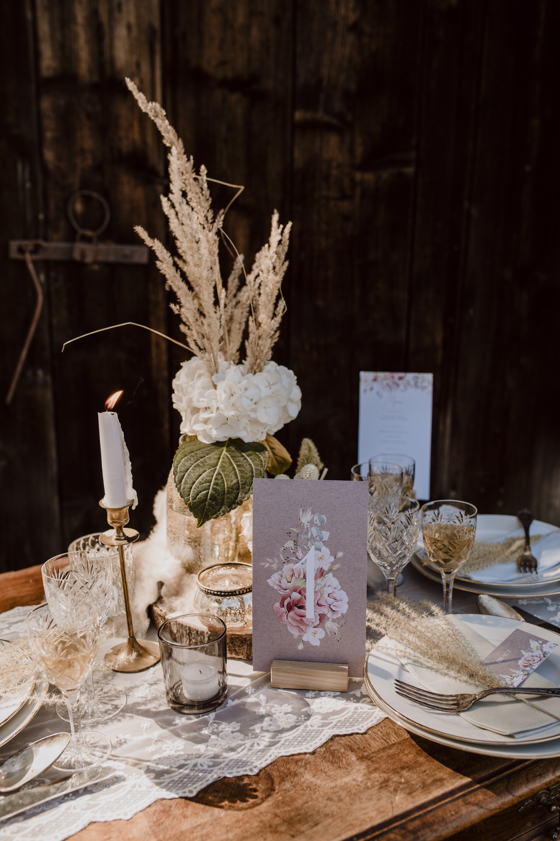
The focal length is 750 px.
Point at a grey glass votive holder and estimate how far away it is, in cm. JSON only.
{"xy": [194, 662], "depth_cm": 62.4}
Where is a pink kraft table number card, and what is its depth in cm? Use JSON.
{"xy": [310, 573], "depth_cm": 64.5}
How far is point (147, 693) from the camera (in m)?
0.650
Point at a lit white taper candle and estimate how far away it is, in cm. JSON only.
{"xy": [115, 458], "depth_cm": 65.7}
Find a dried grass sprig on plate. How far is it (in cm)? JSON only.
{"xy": [425, 637], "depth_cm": 65.4}
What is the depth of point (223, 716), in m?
0.619
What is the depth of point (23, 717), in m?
0.599
